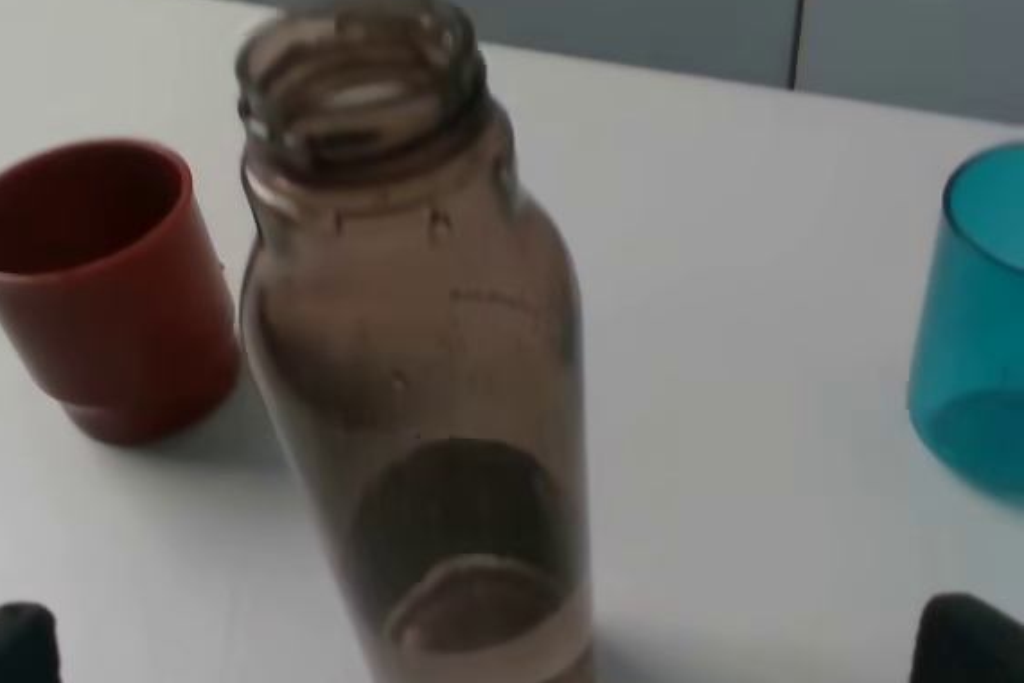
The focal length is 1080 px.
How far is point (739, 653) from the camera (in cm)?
31.9
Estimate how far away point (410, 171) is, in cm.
16.4
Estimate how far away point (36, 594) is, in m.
0.365
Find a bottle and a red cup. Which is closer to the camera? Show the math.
Bottle: pixel (410, 306), depth ≈ 17.7 cm
Red cup: pixel (83, 245), depth ≈ 41.3 cm
Comparison: 17.7 < 41.3
Closer to the camera: bottle
